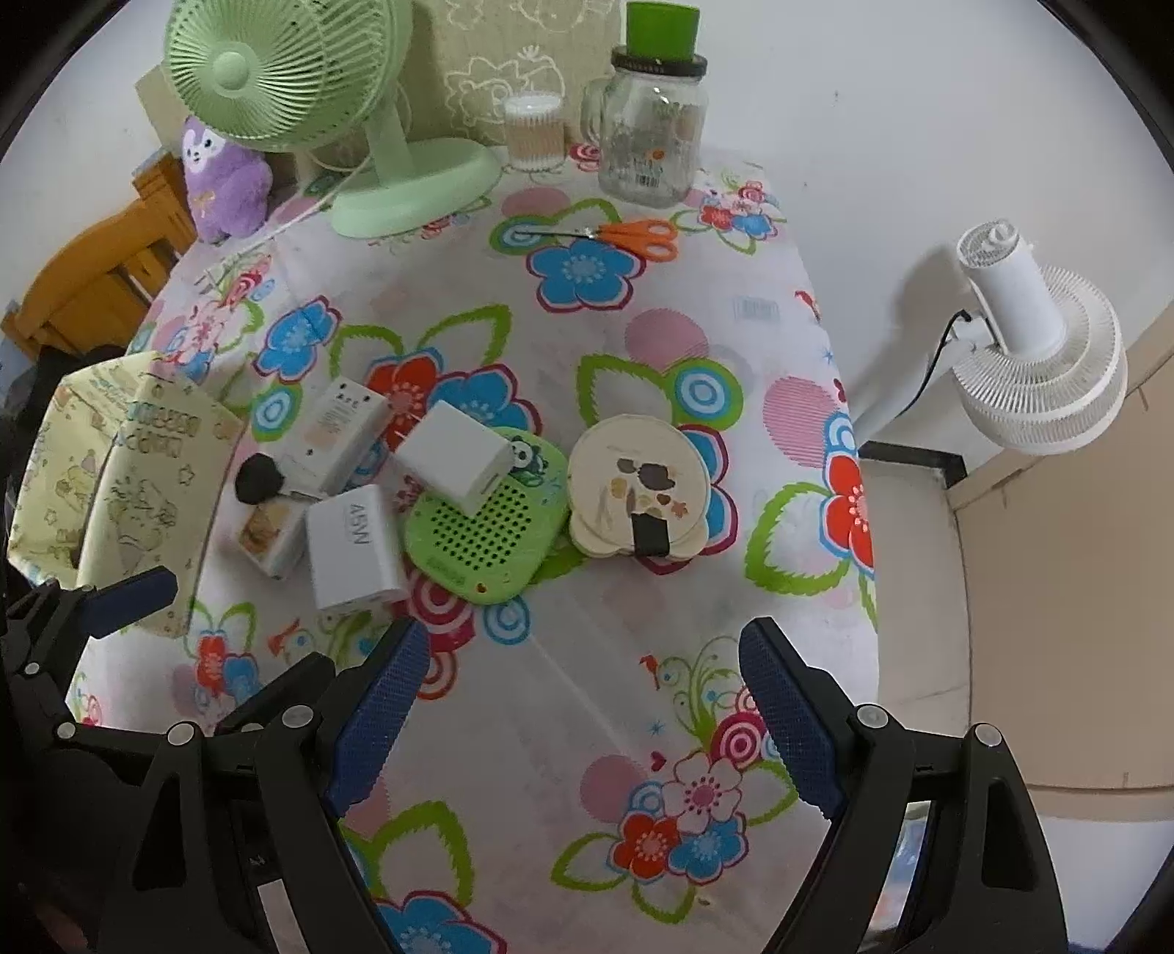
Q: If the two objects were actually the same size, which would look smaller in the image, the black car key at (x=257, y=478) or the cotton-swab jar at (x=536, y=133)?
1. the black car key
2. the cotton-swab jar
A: 2. the cotton-swab jar
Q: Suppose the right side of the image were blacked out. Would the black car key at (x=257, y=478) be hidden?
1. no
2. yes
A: 1. no
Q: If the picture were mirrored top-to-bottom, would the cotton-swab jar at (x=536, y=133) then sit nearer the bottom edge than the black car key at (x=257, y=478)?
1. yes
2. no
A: 1. yes
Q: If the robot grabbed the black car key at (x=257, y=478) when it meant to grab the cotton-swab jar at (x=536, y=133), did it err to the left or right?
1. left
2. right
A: 1. left
